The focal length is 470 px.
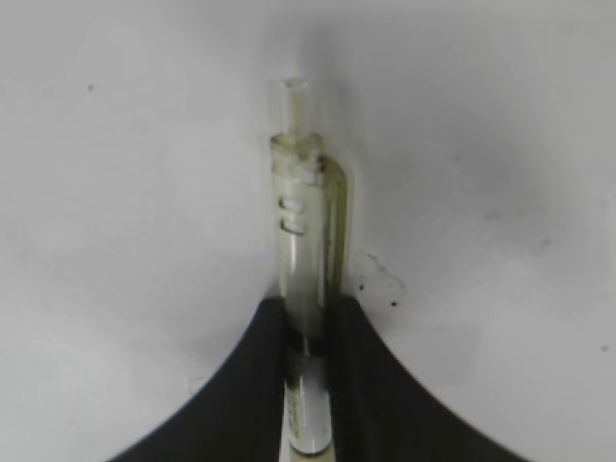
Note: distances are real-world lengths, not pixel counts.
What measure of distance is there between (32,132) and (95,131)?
0.044 feet

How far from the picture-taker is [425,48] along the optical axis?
91 mm

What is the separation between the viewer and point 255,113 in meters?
0.096

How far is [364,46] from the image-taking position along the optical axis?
0.091m

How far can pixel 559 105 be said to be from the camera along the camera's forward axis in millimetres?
95

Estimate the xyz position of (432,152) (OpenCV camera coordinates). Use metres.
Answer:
(0.026, -0.013, 0.099)

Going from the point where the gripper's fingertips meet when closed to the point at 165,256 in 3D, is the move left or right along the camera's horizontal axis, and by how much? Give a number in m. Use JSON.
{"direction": "left", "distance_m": 0.033}

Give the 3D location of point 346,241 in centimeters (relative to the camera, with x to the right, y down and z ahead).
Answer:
(0.8, 0.7, 10.8)

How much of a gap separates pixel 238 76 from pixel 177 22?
0.047ft

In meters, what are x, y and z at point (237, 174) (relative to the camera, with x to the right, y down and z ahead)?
(-0.016, -0.008, 0.102)

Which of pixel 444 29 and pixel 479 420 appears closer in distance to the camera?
pixel 444 29

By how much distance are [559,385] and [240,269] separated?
0.089 meters

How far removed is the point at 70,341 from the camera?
0.399ft

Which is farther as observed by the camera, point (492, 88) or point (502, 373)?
point (502, 373)

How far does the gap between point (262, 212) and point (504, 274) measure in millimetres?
59

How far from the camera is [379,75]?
0.304 feet

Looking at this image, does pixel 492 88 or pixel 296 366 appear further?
pixel 296 366

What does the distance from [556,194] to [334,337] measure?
5.7 centimetres

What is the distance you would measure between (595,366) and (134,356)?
0.119 m

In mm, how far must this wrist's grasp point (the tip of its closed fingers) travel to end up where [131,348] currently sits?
46

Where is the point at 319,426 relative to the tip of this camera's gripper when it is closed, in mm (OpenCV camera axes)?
(4, 30, 2)

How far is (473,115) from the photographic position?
96mm

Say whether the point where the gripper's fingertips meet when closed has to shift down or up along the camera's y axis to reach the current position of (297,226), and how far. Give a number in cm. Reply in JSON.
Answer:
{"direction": "up", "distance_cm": 2.2}

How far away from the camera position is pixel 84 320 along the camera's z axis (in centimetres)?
11.9

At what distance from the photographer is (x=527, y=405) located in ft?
0.419
